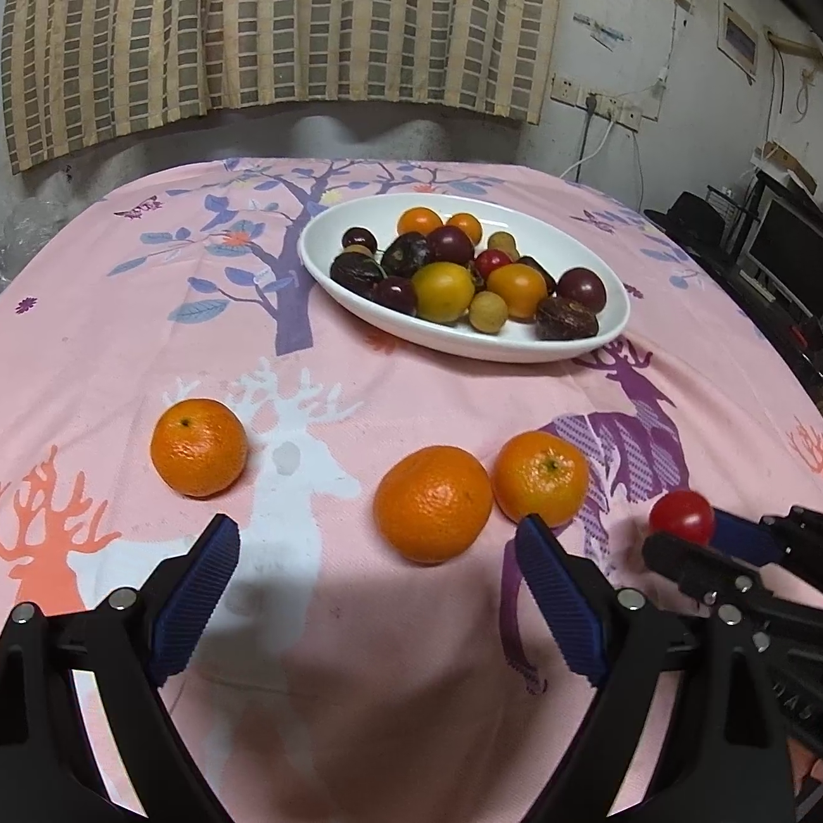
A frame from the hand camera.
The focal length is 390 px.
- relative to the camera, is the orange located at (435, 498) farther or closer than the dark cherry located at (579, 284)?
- Closer
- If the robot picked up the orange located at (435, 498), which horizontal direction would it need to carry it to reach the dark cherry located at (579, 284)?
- Right
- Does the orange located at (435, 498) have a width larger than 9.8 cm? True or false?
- False
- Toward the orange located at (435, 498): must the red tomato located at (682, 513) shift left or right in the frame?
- Left
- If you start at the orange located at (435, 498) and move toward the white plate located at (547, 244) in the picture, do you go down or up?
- Up
